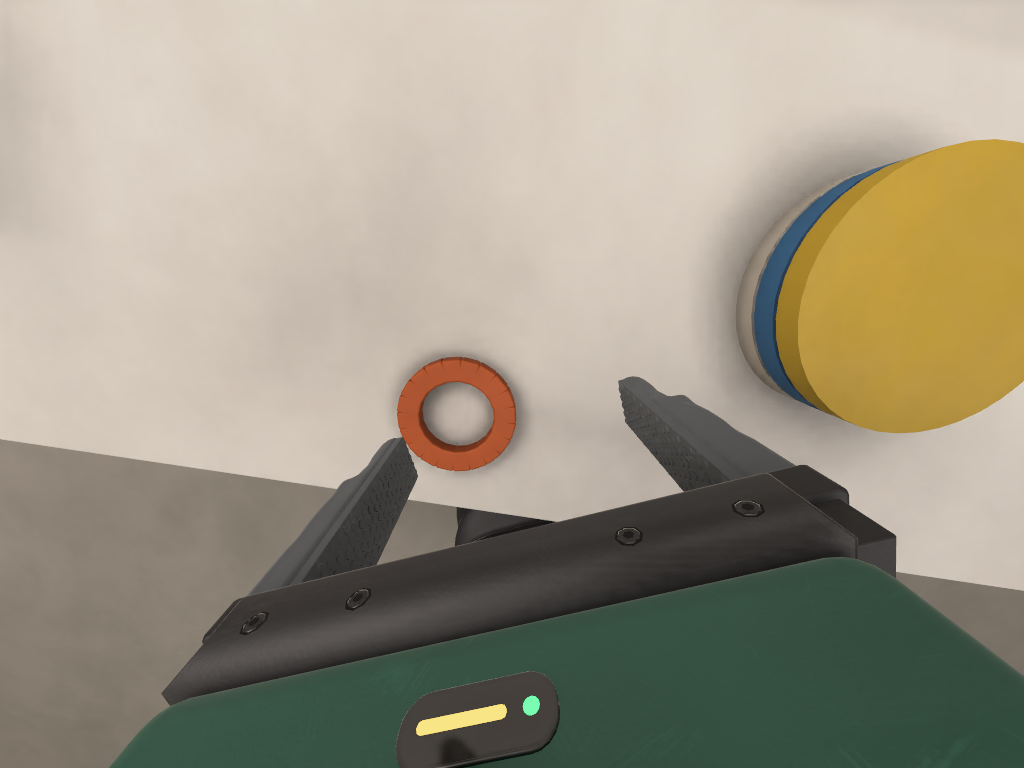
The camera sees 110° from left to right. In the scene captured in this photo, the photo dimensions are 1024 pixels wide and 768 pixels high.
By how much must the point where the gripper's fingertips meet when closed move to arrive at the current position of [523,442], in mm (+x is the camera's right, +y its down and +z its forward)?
(8, 24, 111)

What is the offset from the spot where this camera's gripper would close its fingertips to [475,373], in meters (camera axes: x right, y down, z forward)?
(-0.028, -0.031, 0.080)

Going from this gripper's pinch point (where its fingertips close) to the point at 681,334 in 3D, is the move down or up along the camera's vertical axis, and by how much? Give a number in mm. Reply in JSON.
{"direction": "up", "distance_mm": 61}

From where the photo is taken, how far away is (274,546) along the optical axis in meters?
1.25

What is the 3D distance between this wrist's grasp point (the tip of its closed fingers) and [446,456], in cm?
11.6

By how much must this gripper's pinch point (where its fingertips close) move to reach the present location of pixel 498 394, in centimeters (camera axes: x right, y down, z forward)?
(-1.1, -1.6, 8.5)

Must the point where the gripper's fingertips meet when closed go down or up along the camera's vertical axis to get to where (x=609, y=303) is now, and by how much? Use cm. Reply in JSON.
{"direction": "up", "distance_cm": 8.2}

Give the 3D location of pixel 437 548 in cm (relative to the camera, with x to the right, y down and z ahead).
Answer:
(-25.9, 57.2, 126.0)

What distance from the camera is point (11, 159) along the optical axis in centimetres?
23.6

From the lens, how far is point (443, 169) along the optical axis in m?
0.24

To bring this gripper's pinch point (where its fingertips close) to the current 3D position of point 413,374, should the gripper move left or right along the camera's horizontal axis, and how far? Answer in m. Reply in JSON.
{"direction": "left", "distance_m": 0.077}

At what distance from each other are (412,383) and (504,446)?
0.277ft

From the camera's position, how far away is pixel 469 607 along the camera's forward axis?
0.06 meters

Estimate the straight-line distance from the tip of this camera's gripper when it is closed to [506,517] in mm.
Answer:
426

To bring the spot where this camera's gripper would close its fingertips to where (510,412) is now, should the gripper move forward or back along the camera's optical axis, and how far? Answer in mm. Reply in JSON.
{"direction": "forward", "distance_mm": 89}

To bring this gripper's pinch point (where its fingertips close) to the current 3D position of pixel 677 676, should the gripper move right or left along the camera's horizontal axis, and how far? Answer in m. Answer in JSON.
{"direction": "right", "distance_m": 0.017}

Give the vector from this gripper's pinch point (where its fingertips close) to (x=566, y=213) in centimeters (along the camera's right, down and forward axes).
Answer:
(3.6, -14.1, 6.5)

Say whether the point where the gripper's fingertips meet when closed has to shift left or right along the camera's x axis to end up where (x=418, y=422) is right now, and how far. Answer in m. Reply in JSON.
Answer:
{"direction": "left", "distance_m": 0.072}

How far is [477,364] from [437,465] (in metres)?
0.09

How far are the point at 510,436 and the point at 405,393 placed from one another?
0.279 ft
